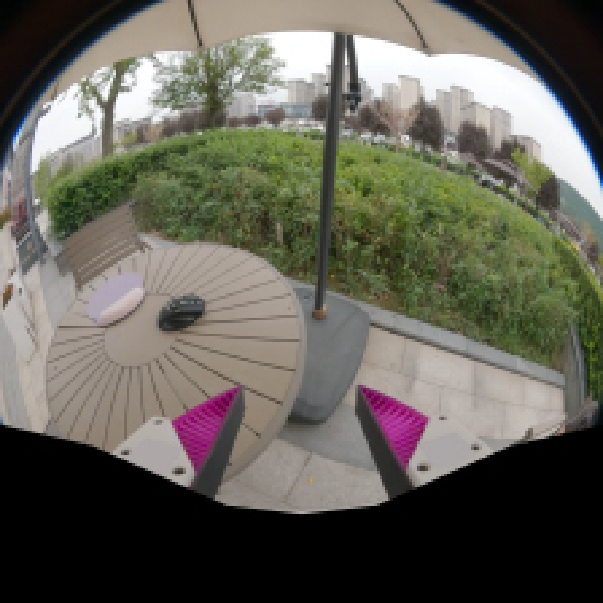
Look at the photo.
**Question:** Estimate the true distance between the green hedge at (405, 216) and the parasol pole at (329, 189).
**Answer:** Close to 92.7 centimeters.

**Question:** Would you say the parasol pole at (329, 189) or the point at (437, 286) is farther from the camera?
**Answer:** The point at (437, 286) sits farther back.

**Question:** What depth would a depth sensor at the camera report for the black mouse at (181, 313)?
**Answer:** Maybe 48.5 centimeters.

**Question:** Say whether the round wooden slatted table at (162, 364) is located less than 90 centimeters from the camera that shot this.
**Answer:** yes

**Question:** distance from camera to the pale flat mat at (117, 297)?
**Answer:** It's 53.4 centimeters away.

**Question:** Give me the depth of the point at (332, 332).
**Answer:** Depth: 133.7 centimeters.

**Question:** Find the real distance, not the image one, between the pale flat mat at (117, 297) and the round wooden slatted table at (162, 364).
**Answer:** It comes to 31.6 centimeters.

